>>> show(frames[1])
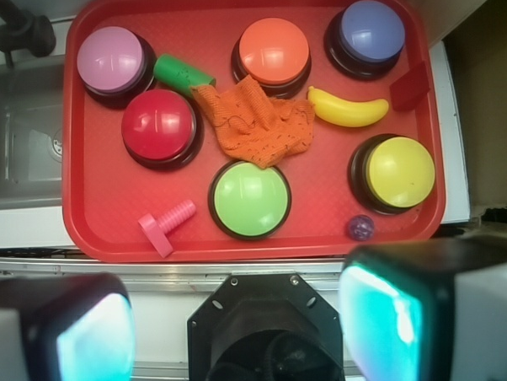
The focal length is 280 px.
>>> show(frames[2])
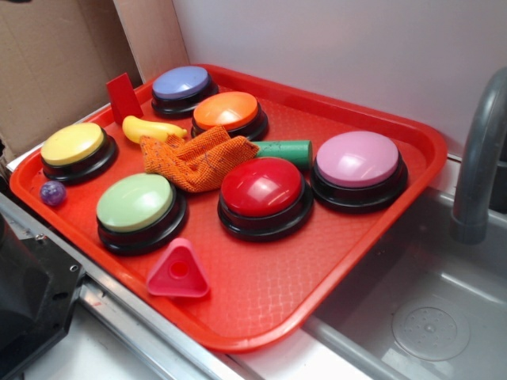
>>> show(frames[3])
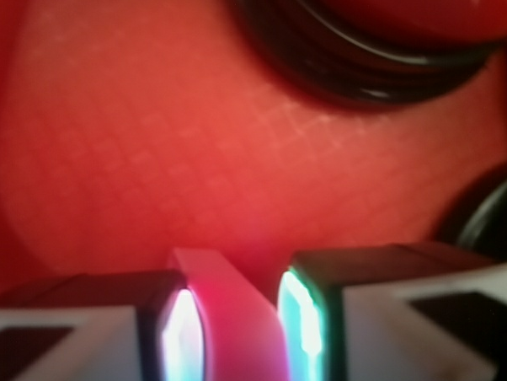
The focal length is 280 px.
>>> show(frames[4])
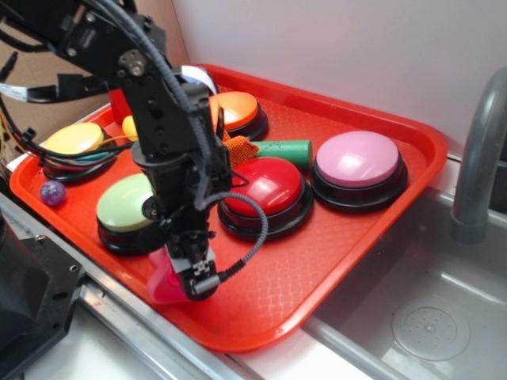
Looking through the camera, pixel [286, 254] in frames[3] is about three inches away.
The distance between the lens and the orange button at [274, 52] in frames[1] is eleven inches.
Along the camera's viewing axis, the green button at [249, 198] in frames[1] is ten inches out.
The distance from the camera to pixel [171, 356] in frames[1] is eleven inches.
